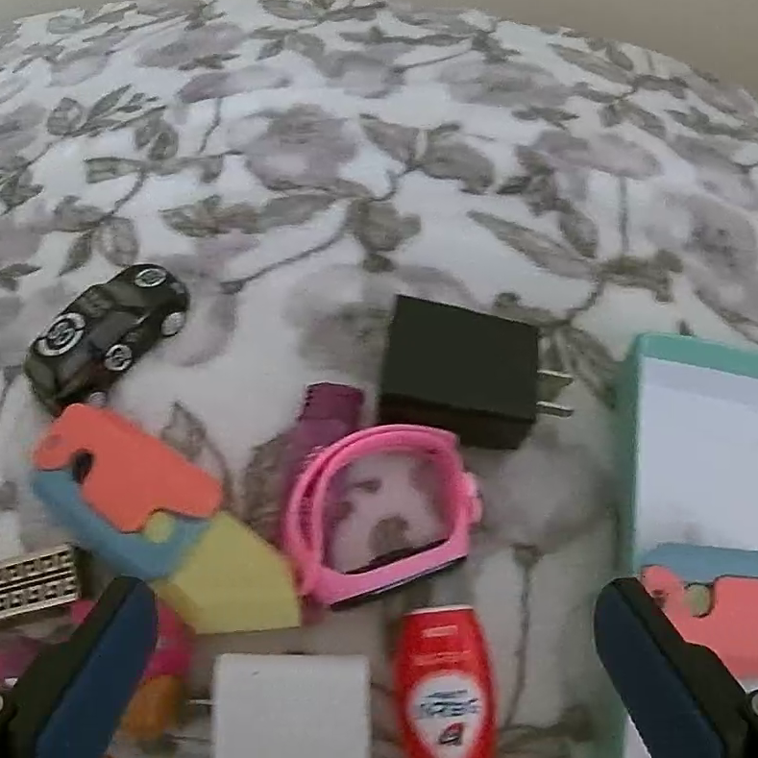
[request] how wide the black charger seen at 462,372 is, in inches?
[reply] 2 in
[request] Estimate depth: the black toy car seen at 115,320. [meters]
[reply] That's 0.20 m.
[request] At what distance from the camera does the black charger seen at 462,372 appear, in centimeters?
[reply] About 18 cm from the camera.
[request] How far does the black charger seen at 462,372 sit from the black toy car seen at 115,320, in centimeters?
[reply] ~13 cm
